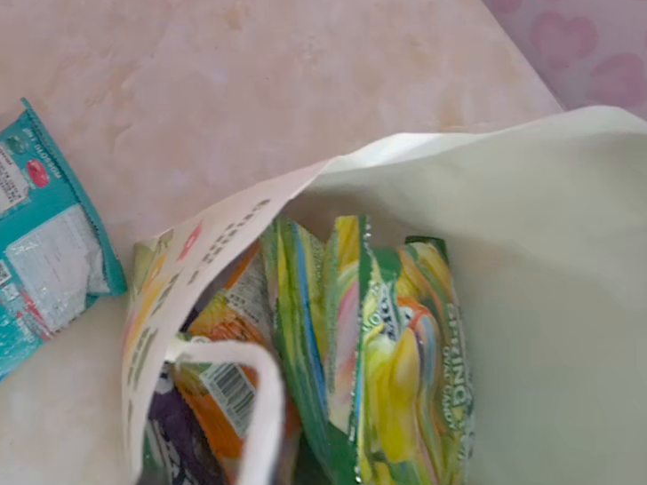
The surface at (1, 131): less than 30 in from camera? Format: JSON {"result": true}
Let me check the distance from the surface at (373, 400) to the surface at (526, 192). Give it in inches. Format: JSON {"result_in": 4.4}
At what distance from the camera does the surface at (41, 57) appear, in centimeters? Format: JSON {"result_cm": 39.4}
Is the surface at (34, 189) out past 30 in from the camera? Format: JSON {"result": false}
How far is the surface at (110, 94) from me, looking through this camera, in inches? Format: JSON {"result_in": 16.3}
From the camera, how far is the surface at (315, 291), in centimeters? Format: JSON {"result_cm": 28.5}
